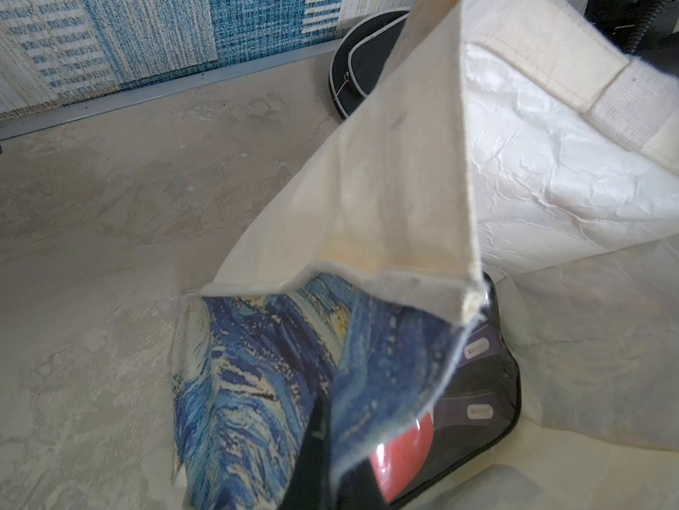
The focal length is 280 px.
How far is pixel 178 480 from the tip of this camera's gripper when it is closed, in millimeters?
246

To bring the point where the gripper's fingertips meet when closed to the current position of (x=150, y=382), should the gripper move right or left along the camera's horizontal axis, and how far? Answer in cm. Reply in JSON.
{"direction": "left", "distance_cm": 17.4}

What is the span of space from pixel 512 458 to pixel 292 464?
0.739 ft

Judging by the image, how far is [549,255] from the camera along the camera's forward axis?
0.271m

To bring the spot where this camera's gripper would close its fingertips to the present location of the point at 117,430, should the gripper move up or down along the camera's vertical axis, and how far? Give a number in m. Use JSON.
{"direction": "down", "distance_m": 0.096}

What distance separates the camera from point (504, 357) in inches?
12.71

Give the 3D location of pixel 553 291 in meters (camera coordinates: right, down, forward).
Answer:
(0.215, 0.034, 0.292)

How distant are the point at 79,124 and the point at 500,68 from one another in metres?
0.415

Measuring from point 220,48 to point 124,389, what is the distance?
1.328 ft

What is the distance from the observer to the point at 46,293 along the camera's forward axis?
10.31 inches

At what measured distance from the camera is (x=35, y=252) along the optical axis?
0.879 feet

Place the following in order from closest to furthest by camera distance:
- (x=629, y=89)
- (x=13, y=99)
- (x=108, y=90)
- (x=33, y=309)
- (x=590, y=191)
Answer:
(x=629, y=89), (x=590, y=191), (x=33, y=309), (x=13, y=99), (x=108, y=90)

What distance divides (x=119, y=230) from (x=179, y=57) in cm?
23.2

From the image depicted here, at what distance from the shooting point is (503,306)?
0.336m

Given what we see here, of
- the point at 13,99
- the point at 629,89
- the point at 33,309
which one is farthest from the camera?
the point at 13,99

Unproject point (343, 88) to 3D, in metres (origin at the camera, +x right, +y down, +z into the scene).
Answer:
(0.005, -0.216, 0.389)

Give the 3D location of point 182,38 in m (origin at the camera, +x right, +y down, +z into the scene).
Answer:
(-0.198, -0.256, 0.348)

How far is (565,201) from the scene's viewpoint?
0.660 feet

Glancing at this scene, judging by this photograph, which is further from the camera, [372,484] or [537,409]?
[537,409]

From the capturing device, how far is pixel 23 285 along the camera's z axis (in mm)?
259

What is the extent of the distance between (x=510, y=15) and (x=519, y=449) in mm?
329

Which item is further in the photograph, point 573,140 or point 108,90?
point 108,90

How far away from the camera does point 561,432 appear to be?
27.5 centimetres

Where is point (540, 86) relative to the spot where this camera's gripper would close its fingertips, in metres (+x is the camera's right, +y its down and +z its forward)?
(0.101, -0.126, 0.044)

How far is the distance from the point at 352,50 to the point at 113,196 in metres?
0.353

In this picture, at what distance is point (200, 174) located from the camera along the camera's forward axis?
0.332 metres

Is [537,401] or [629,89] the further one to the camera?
[537,401]
